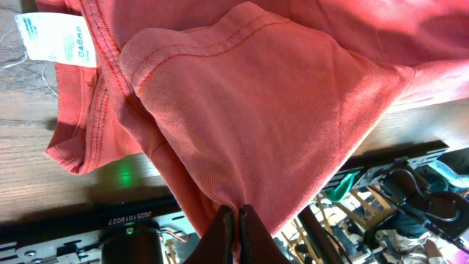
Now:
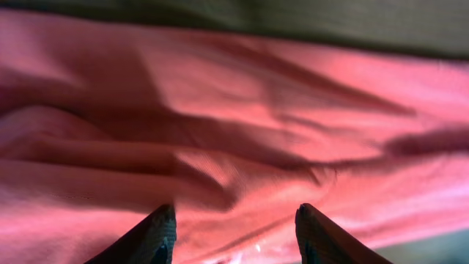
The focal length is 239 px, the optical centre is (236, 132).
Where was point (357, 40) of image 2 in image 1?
out of view
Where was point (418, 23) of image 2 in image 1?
out of view
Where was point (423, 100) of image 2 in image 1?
out of view
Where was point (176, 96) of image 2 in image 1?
out of view
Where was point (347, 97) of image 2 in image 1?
out of view
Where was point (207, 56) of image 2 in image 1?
out of view
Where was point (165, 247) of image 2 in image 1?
on the gripper
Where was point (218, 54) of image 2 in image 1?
out of view
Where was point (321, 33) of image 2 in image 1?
out of view
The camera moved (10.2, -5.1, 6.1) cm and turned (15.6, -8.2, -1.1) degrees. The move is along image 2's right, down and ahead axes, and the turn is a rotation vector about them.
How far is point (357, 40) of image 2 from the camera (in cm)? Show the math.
Same point in image 1: out of view, so can't triangulate
Estimated depth ≈ 13.7 cm
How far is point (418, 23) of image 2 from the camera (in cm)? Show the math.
Same point in image 1: out of view, so can't triangulate
Estimated depth ≈ 14.1 cm
